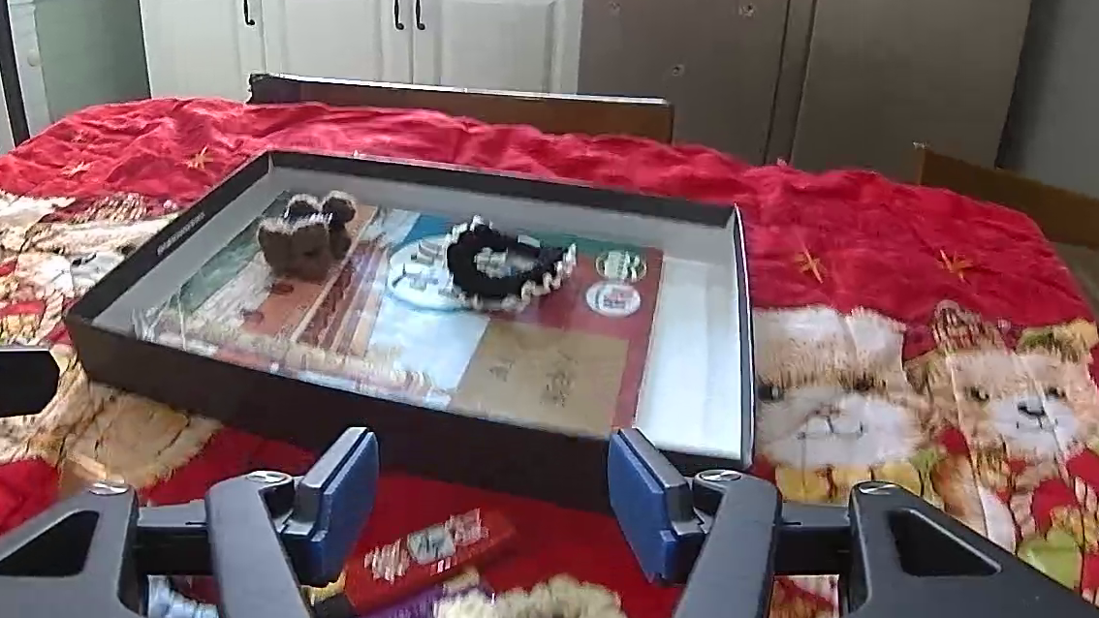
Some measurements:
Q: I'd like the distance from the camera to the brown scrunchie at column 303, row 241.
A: Roughly 39.2 centimetres.
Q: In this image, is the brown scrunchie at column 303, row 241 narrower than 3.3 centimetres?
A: No.
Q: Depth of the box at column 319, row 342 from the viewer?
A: Roughly 35.6 centimetres.
